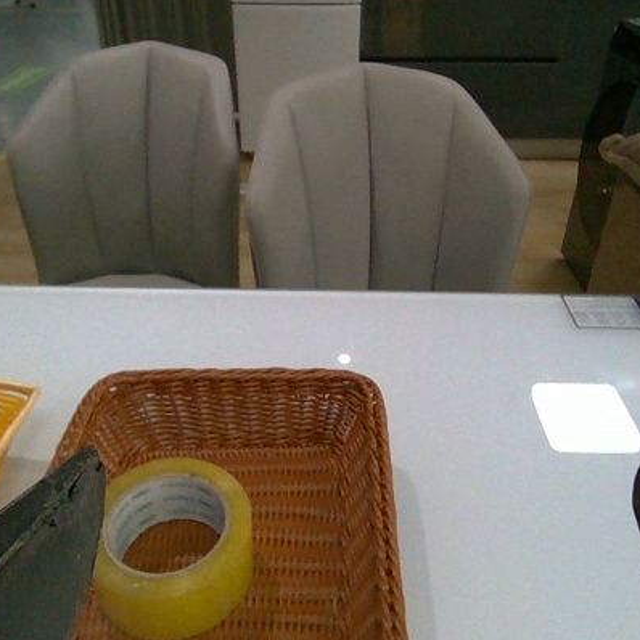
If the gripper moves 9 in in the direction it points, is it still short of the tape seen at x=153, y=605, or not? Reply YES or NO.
NO.

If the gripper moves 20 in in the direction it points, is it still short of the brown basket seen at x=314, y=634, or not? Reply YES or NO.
NO.

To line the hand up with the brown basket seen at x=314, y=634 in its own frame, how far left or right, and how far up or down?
The gripper should go 0.011 m left and 0.314 m down.

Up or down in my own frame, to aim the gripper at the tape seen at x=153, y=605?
To aim directly at the tape seen at x=153, y=605, the end effector must shift, in its own frame, down.

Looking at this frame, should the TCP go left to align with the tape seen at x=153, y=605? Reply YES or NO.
YES.

